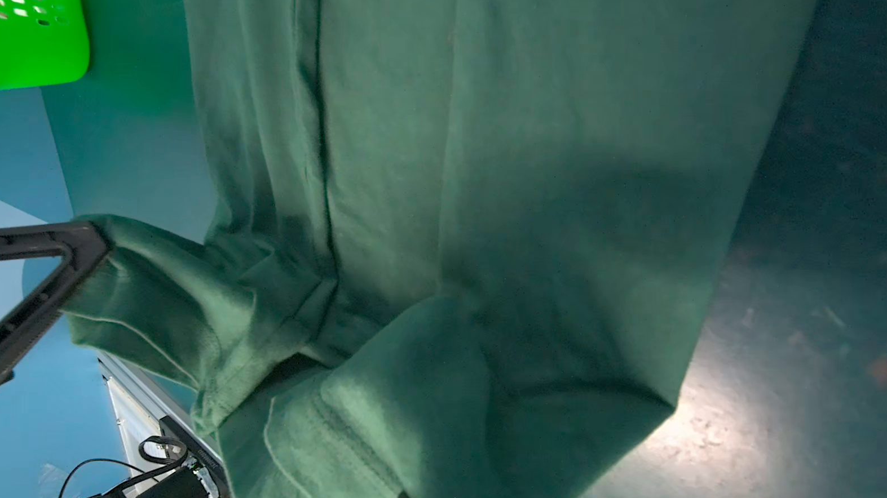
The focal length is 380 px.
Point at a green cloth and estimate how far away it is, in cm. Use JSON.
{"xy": [484, 153], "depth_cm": 12.7}
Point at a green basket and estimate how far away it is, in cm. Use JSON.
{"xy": [3, 33], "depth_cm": 26.5}
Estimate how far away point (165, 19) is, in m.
0.241
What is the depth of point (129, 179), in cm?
33.6
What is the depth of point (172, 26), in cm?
23.9
